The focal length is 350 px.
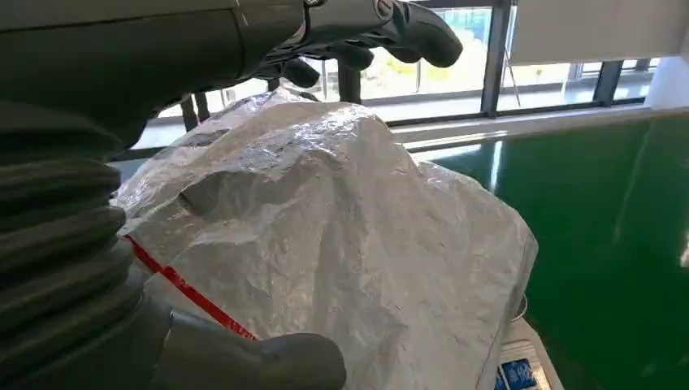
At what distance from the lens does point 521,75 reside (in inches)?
117.82

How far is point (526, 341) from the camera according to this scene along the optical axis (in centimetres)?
20.1

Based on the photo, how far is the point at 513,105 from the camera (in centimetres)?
308.1

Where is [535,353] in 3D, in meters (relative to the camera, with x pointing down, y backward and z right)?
(0.089, -0.197, 0.105)

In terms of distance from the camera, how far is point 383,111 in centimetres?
299.9

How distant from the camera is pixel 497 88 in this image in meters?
2.927

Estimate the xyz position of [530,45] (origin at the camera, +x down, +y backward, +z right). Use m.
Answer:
(-1.135, -2.577, 1.342)

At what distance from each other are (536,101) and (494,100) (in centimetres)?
43.5

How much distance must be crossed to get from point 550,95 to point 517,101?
1.013 ft

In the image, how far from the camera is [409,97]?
9.792 feet

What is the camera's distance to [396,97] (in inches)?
117.02

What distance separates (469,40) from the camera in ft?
9.143

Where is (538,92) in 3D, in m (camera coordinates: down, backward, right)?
(-0.928, -3.063, 1.664)

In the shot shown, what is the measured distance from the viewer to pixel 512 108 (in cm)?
308.8
